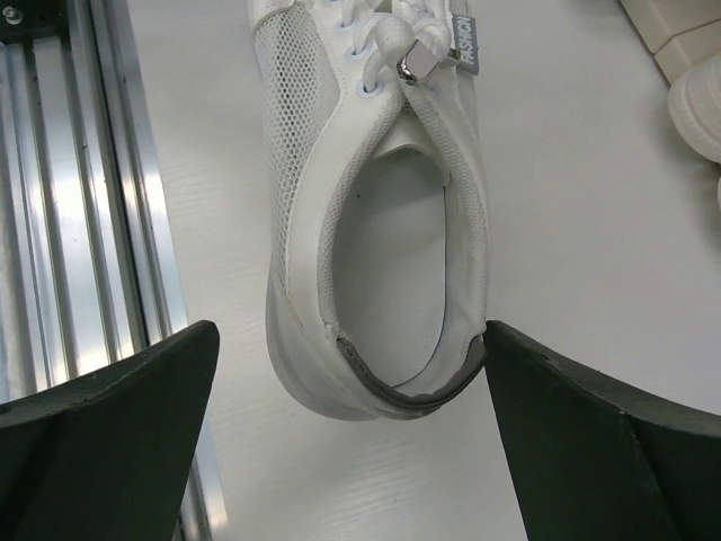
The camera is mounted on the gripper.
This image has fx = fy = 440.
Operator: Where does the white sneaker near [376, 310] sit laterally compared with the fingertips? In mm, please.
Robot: 10 mm right, more or less.
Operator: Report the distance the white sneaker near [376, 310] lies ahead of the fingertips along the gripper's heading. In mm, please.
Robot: About 15 mm, forward only.
